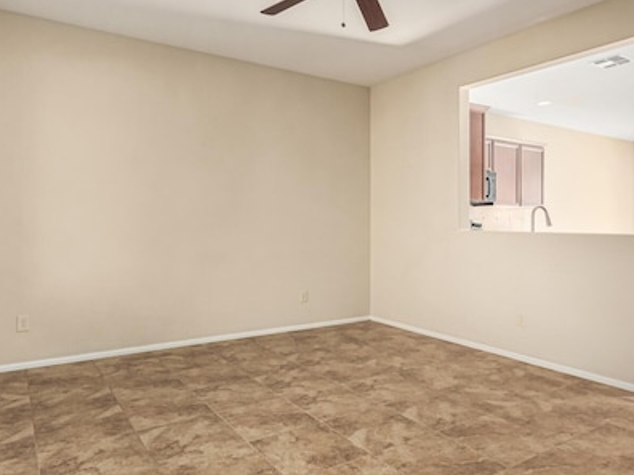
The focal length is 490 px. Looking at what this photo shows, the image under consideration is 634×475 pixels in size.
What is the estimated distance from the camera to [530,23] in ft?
12.8

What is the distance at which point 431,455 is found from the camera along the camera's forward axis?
2.47 m

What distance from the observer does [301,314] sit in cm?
535

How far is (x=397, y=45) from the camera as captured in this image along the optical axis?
4.43 meters

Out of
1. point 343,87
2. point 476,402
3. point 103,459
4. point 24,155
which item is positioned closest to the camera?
point 103,459

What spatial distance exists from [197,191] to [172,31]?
141 centimetres

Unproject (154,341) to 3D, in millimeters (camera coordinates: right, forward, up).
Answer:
(-1462, 4463, -936)

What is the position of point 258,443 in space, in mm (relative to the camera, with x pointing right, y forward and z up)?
(-307, 2615, -1090)

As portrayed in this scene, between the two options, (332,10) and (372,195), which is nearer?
(332,10)

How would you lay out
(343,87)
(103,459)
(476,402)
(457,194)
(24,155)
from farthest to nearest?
(343,87), (457,194), (24,155), (476,402), (103,459)

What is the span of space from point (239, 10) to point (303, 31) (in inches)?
23.9

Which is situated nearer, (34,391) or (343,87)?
(34,391)

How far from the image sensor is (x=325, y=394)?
132 inches

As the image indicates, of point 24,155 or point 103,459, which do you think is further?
point 24,155

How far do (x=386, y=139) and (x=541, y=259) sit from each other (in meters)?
2.27

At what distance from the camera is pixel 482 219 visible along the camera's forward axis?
668 centimetres

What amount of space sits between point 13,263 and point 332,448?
292 centimetres

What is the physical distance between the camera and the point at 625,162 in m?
8.84

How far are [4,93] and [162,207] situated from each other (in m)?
1.47

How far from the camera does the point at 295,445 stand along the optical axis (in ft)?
8.51

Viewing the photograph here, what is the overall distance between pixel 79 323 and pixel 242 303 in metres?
1.49

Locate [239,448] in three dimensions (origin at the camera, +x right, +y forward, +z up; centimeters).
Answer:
(-40, 256, -109)

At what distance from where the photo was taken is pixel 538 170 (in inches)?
292
